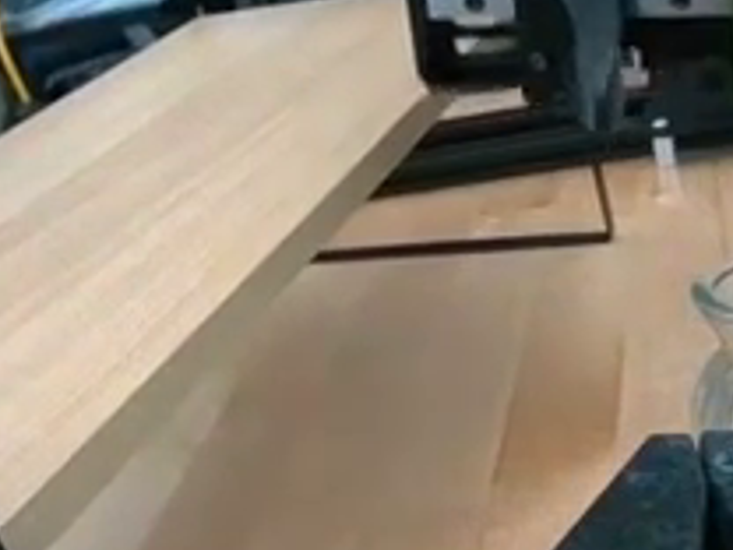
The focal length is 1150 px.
<question>distance camera point (29,280)</question>
<answer>~34.0 centimetres</answer>
<question>Which of point (86,322) and point (629,139) is the camera farther from?</question>
<answer>point (629,139)</answer>
<question>dist point (544,156) to point (304,414)?</question>
<answer>~26.0 centimetres</answer>
<question>Depth-wise, point (188,424) or point (37,315): which comes first?</question>
<answer>point (37,315)</answer>
<question>What's the depth of point (544,156) in this frame?</question>
<answer>~70.3 centimetres</answer>
<question>How far is point (304,414) from where the picture was taken?</question>
<answer>~52.8 centimetres</answer>
